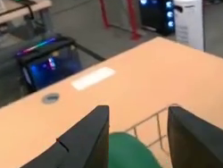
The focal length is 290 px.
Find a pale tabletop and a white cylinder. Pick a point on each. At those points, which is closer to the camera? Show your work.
Pale tabletop: at (118, 98), depth ≈ 105.5 cm
White cylinder: at (188, 17), depth ≈ 155.4 cm
Depths: 105.5 < 155.4
Closer: pale tabletop
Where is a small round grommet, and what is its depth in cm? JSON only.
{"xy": [51, 98], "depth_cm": 115.1}
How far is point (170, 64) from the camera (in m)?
1.206
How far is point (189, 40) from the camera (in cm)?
161.6
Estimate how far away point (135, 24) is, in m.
3.392
